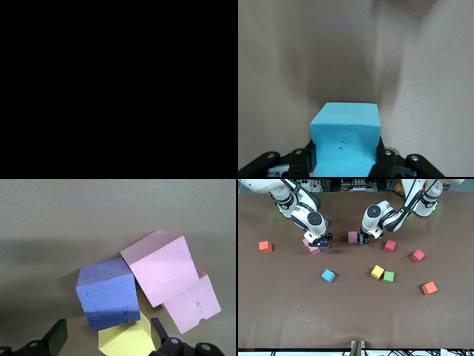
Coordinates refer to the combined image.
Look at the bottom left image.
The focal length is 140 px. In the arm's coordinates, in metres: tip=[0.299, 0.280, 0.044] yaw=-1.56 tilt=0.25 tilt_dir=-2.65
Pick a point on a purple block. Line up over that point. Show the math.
Purple block: pixel (107, 293)
Spot straight below the gripper: (109, 320)
Error right in the picture ≈ -0.002 m
Error up in the picture ≈ 0.039 m
Picture right, in the arm's axes = (cos(yaw), sin(yaw)) = (cos(-1.56), sin(-1.56)) = (0.011, -1.000)
Picture up, in the arm's axes = (-sin(yaw), cos(yaw)) = (1.000, 0.011)
Move = error right * picture right + error up * picture up = -0.002 * (0.011, -1.000) + 0.039 * (1.000, 0.011) = (0.039, 0.002) m
Target = tip + move = (0.299, 0.280) + (0.039, 0.002) = (0.338, 0.282) m
Length of the move = sqrt(0.039^2 + 0.002^2) = 0.039 m
Lined up before the move (within 0.02 m)? 0.039 >= 0.02, so no
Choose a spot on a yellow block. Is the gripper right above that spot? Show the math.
Yellow block: pixel (125, 341)
Spot straight below the gripper: (109, 320)
Error right in the picture ≈ 0.018 m
Error up in the picture ≈ -0.028 m
Picture right, in the arm's axes = (cos(yaw), sin(yaw)) = (cos(-1.56), sin(-1.56)) = (0.011, -1.000)
Picture up, in the arm's axes = (-sin(yaw), cos(yaw)) = (1.000, 0.011)
Move = error right * picture right + error up * picture up = 0.018 * (0.011, -1.000) + (-0.028) * (1.000, 0.011) = (-0.028, -0.018) m
Target = tip + move = (0.299, 0.280) + (-0.028, -0.018) = (0.271, 0.262) m
Length of the move = sqrt((-0.028)^2 + (-0.018)^2) = 0.033 m
Lined up (within 0.02 m)? 0.033 >= 0.02, so no
